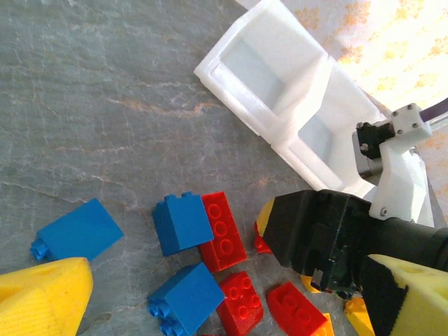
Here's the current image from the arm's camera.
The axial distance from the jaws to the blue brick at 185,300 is 0.059 m.
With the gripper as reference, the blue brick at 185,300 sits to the left.
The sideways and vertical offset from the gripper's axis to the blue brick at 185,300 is 0.026 m left and 0.090 m down.
